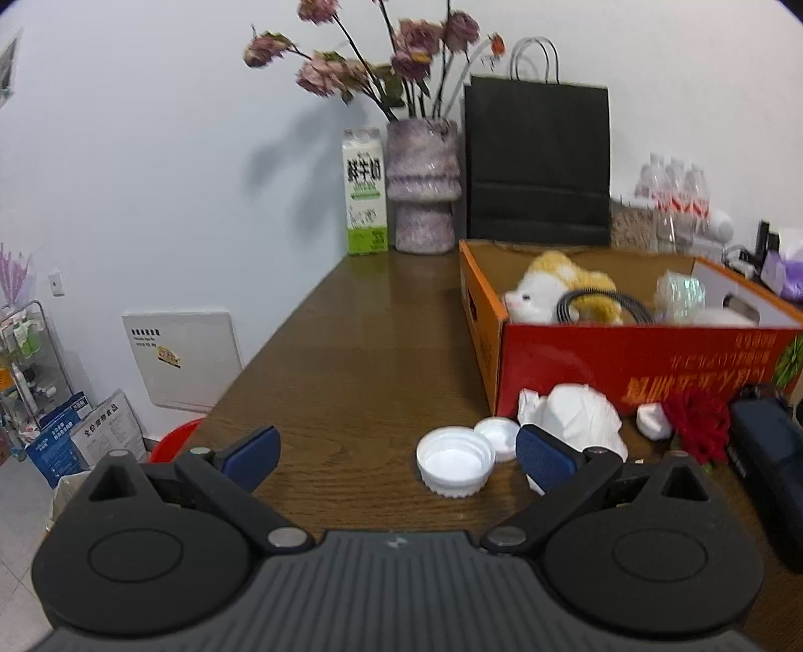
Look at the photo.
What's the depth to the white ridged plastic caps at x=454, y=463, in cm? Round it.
18 cm
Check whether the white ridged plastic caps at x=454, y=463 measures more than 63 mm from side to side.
no
